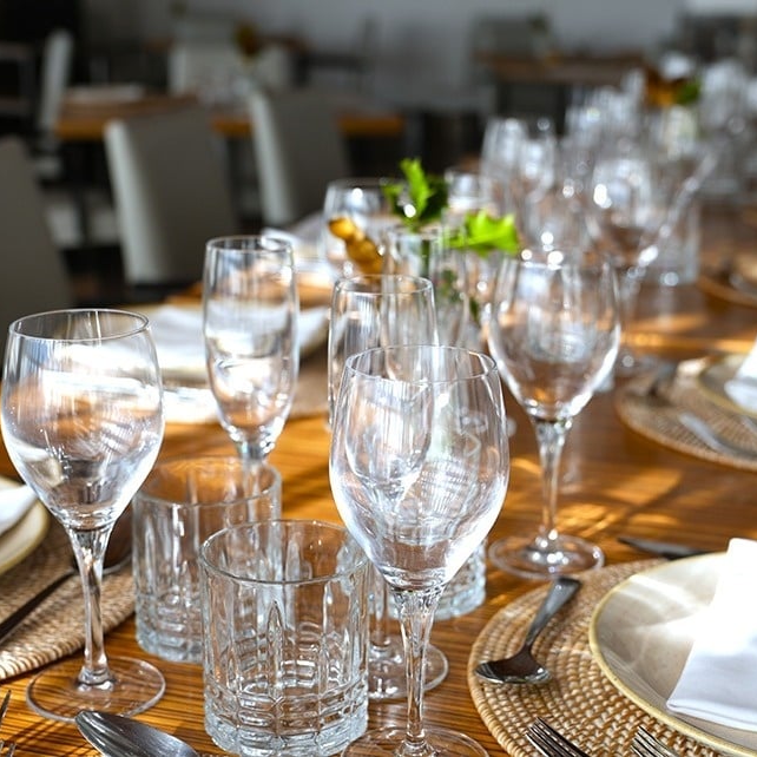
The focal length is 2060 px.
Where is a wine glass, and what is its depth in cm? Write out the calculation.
Pixel: (84, 471)
Endpoints: (80, 309), (97, 709)
Span in pixels = sqrt((97 - 80)^2 + (709 - 309)^2) = 400 px
Physical span ≈ 20.2 cm
Distance from the camera = focal length * physical span / span in pixels = 2060 * 20.2 / 400 = 104.0 cm
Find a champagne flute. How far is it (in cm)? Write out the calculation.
Pixel: (355, 335)
Endpoints: (375, 275), (395, 698)
Span in pixels = sqrt((395 - 375)^2 + (698 - 275)^2) = 423 px
Physical span ≈ 23.5 cm
Distance from the camera = focal length * physical span / span in pixels = 2060 * 23.5 / 423 = 114.4 cm
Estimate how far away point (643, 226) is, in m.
1.532
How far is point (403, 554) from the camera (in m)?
0.980
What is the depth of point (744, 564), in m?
1.101
